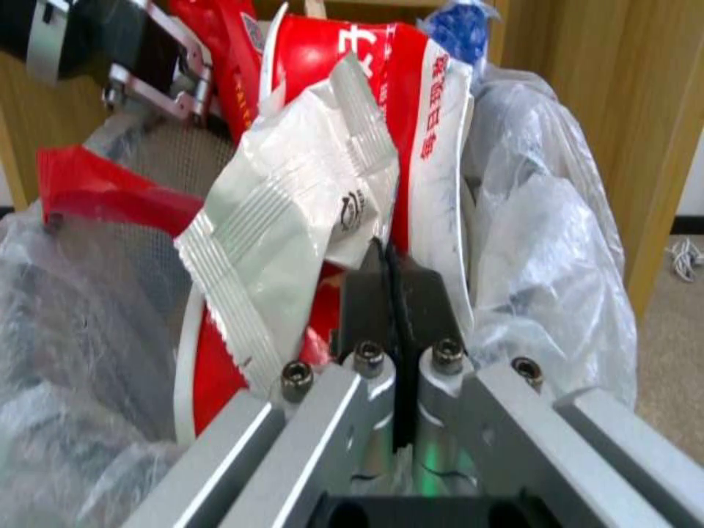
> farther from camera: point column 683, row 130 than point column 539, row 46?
No
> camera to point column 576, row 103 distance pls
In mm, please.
446mm
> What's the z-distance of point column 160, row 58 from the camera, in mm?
205mm
